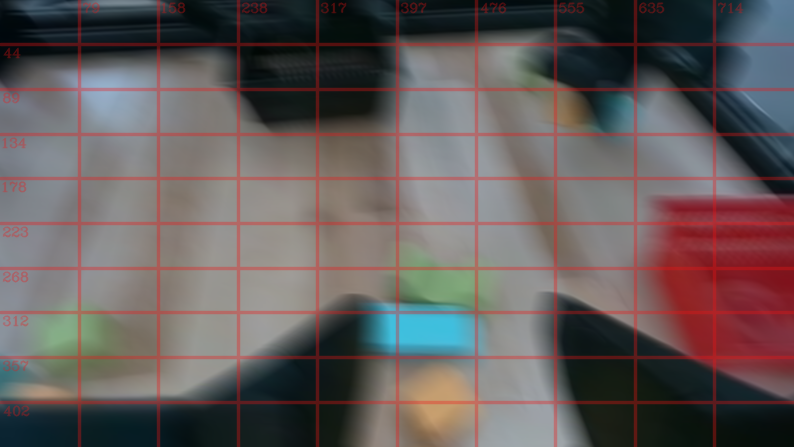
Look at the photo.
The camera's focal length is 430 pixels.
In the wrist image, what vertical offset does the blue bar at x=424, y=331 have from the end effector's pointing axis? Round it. 4 inches down
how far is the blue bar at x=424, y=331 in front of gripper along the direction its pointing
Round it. about 5 inches
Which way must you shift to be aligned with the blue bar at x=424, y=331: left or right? left
